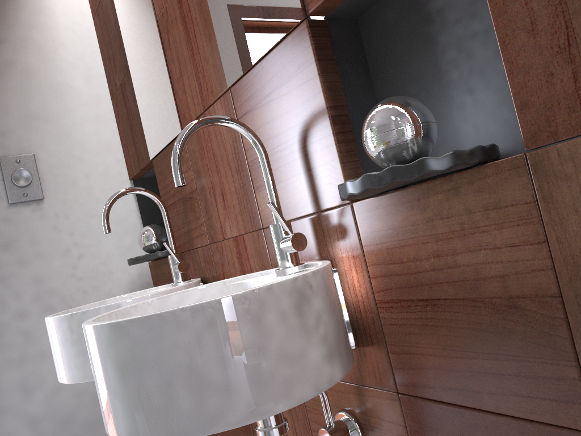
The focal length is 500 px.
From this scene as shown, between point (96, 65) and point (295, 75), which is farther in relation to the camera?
point (96, 65)

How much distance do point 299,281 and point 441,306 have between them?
0.66 ft

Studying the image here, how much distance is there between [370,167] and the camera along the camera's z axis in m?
0.87

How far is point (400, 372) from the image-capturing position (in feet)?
2.63

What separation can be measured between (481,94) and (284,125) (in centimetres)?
37

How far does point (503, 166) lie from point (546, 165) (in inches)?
2.0

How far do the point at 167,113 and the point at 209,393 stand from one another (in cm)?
99

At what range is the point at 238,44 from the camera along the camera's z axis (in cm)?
103

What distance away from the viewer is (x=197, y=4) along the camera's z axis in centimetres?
117

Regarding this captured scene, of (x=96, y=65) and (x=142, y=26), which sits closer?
(x=142, y=26)

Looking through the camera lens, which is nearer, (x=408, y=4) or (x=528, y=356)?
(x=528, y=356)

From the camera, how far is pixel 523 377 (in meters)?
0.61

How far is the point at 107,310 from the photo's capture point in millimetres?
1183

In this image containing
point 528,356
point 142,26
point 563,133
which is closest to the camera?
point 563,133

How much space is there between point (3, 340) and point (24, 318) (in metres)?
0.09

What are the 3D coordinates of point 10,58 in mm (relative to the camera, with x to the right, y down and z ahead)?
(-982, -558, 1765)

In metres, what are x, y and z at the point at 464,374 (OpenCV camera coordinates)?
(0.24, 0.22, 0.69)

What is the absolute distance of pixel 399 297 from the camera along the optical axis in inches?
30.4

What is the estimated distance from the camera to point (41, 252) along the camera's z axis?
5.65ft

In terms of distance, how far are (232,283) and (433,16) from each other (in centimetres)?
62

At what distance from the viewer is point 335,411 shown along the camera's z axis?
983mm

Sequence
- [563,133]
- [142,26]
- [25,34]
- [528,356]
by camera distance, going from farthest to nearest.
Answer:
1. [25,34]
2. [142,26]
3. [528,356]
4. [563,133]

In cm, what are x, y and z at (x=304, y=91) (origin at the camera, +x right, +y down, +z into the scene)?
(3, -22, 88)
